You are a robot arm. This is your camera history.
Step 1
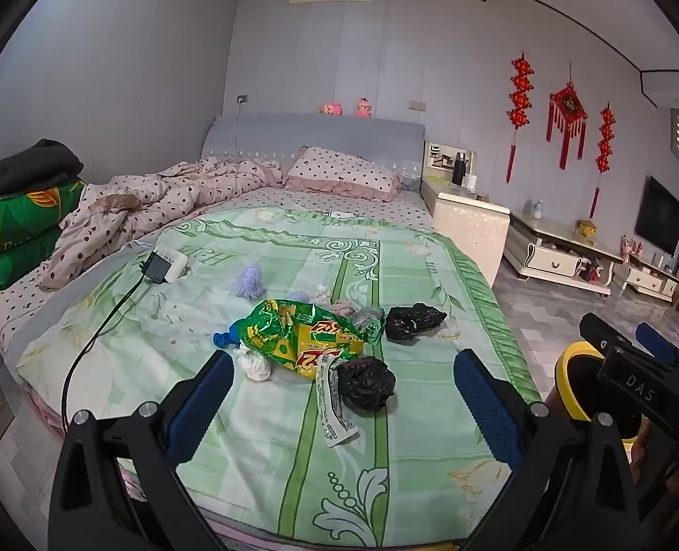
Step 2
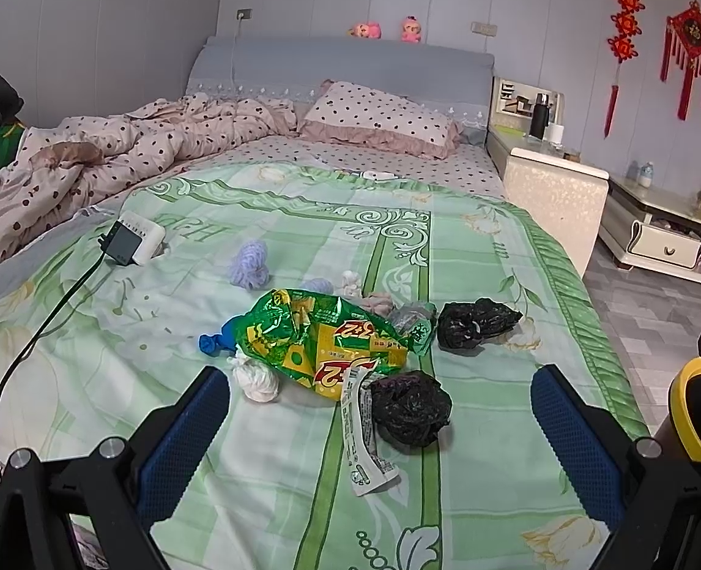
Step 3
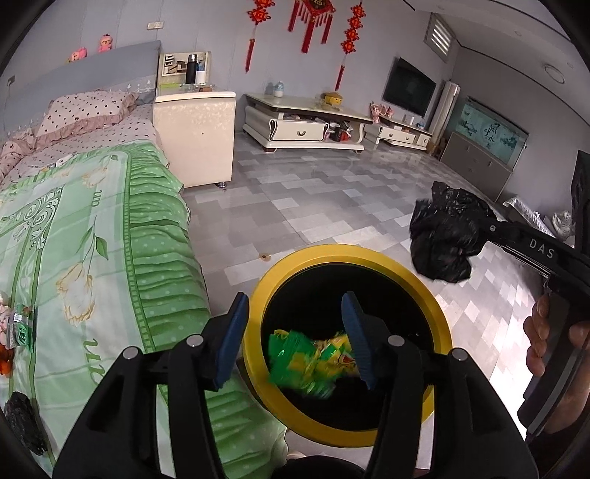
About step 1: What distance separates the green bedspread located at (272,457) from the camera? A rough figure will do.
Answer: 24 centimeters.
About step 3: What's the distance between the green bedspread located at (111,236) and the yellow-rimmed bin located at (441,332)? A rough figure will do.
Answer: 51 centimeters.
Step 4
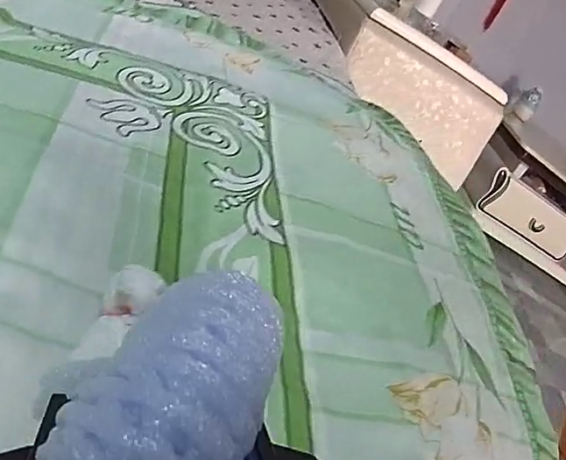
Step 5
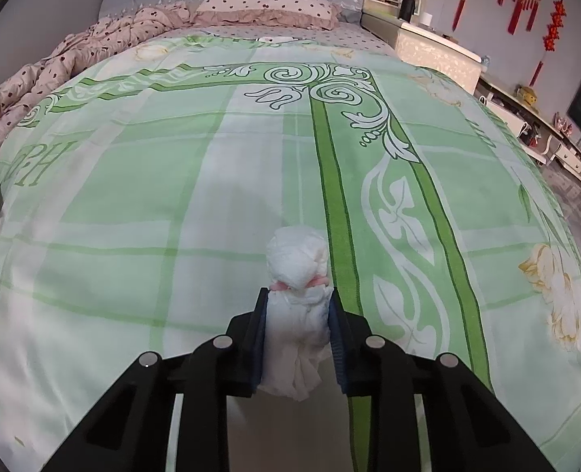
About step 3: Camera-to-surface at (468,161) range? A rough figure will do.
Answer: 323 centimeters.
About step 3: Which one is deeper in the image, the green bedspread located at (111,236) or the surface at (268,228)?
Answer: The surface at (268,228).
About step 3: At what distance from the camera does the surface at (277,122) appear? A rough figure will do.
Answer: 173 centimeters.
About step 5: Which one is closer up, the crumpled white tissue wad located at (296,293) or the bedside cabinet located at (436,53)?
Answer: The crumpled white tissue wad.
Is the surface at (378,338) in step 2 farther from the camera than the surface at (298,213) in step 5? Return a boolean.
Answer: True
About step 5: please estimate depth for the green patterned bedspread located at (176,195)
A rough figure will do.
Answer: 16 centimeters.
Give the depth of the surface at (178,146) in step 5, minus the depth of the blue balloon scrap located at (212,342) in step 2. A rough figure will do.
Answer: -21 centimeters.
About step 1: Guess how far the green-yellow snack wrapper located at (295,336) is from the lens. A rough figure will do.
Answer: 36 centimeters.
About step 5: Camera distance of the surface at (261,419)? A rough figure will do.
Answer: 10 centimeters.
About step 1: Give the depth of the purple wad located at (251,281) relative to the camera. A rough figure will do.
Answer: 50 centimeters.
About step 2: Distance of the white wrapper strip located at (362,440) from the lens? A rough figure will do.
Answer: 29 centimeters.
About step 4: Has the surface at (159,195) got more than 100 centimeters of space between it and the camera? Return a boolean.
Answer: False
